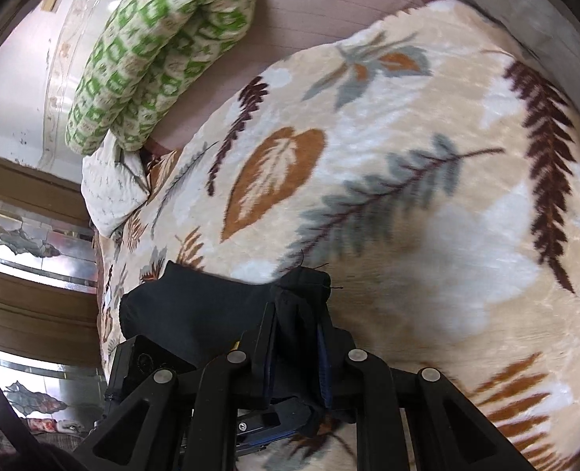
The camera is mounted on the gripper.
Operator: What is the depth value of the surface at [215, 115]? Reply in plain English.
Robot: It's roughly 42.0 centimeters from the lens.
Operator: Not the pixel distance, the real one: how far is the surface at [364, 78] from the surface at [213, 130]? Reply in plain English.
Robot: That's roughly 30.4 centimeters.
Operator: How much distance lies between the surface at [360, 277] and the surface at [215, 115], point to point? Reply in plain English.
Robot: About 41.5 centimeters.
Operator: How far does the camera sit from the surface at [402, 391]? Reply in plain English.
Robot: It's about 6.2 centimeters away.
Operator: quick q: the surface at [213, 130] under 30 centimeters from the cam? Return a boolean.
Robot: False
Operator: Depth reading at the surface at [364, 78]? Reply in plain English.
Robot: Depth: 22.3 centimeters.
